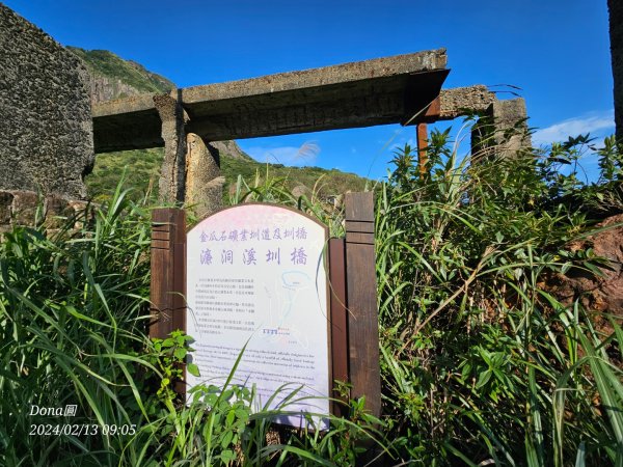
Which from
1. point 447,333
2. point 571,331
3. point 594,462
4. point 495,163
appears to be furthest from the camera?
point 495,163

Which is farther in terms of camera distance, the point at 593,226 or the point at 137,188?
the point at 137,188

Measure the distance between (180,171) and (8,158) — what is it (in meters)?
2.29

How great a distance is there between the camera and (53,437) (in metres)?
1.24

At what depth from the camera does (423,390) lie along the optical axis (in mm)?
1408

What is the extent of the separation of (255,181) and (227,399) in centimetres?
135

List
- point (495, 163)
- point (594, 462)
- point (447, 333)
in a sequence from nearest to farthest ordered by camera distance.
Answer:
1. point (594, 462)
2. point (447, 333)
3. point (495, 163)

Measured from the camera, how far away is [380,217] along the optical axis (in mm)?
1862

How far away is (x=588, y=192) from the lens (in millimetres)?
1666

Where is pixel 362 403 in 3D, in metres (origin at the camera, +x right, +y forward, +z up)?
(0.19, 1.22, -0.64)

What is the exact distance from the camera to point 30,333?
58.4 inches

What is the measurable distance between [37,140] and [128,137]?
3254mm

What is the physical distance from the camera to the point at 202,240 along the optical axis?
1.58m

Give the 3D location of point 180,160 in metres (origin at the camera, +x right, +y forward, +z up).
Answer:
(-2.00, 4.90, 1.12)

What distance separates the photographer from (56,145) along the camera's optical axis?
303cm

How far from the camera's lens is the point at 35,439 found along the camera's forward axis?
3.93 ft

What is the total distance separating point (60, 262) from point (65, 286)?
0.24 meters

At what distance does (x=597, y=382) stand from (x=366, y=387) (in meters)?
0.71

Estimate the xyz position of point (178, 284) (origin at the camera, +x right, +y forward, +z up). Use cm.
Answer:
(-66, 158, -25)

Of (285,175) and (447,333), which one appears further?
(285,175)

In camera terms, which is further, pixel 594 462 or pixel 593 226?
pixel 593 226

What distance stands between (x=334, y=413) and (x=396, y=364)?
0.36 metres

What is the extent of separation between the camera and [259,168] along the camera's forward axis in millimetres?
2449
